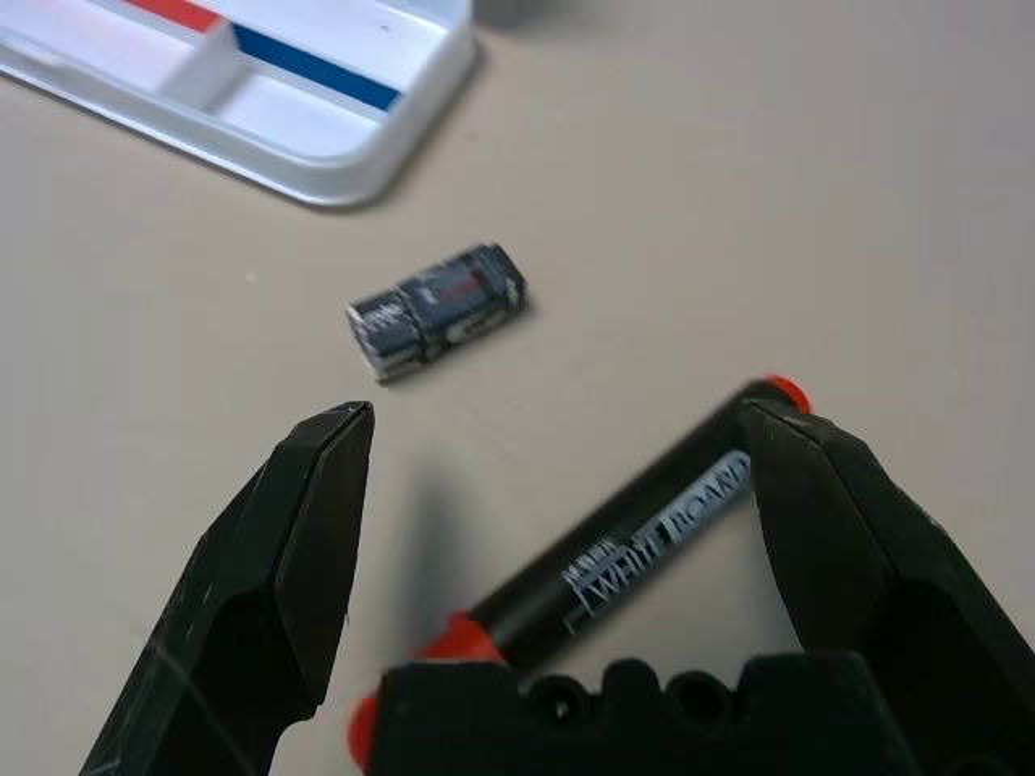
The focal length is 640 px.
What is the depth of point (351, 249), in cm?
17.6
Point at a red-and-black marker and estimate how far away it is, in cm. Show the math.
Position in the image: (587, 573)
Edge pixels: (599, 510), (648, 572)
Size in the image = √((648 - 599)² + (572 - 510)²) = 79 px
Physical size ≈ 1.7 cm
Distance from the camera = focal length × physical size / size in the image = 640 × 1.7 / 79 = 13.8 cm
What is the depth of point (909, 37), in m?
0.220
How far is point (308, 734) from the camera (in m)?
0.125
